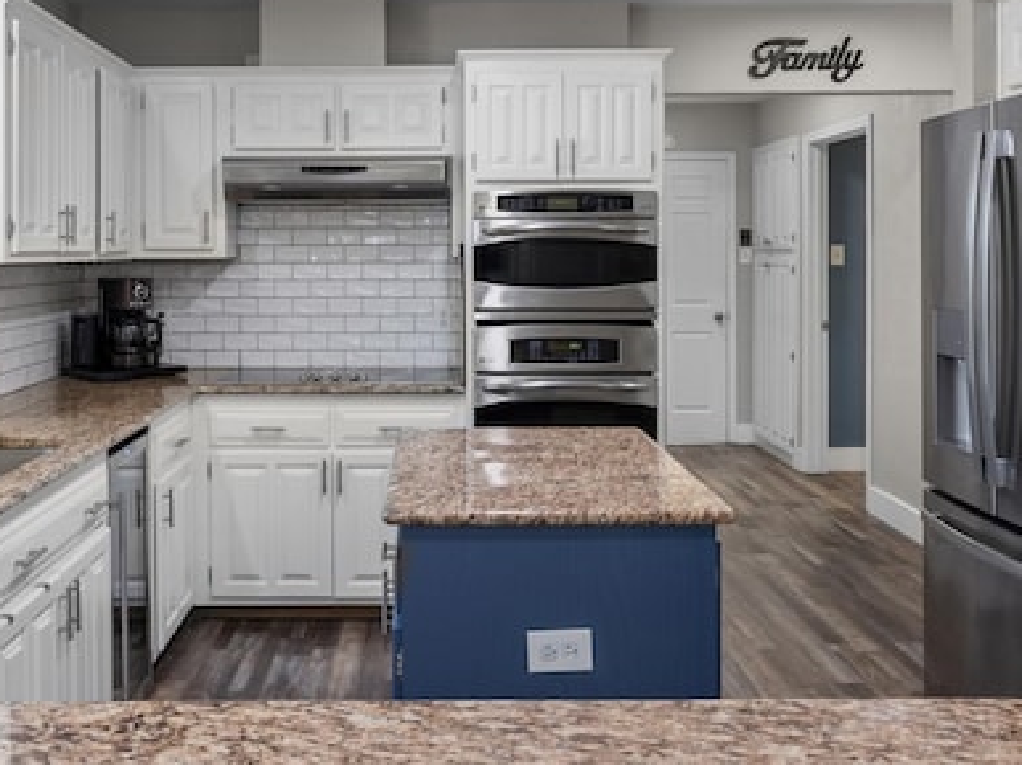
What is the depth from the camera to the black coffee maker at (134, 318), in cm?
472.3
